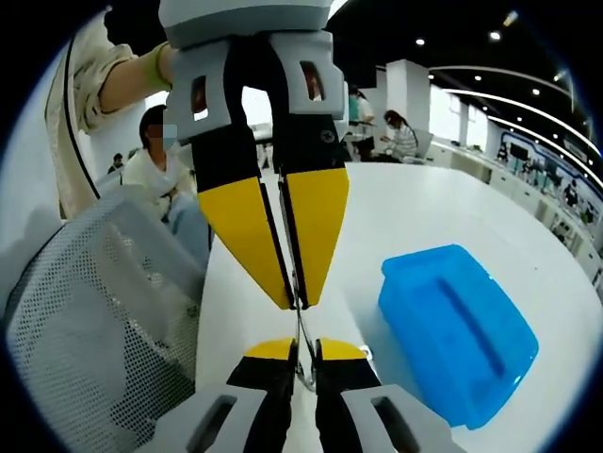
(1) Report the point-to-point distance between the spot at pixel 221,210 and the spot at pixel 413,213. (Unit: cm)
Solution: about 39.6 cm
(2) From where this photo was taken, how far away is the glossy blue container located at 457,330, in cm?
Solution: about 14.7 cm
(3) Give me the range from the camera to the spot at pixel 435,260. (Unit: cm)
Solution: about 18.5 cm
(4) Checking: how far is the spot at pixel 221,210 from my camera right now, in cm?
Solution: about 5.5 cm
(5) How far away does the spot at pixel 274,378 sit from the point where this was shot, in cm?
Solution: about 6.1 cm
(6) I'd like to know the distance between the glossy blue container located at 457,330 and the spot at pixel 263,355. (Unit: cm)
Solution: about 19.7 cm
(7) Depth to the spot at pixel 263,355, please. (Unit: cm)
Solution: about 7.7 cm
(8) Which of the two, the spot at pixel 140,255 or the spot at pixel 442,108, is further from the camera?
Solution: the spot at pixel 442,108
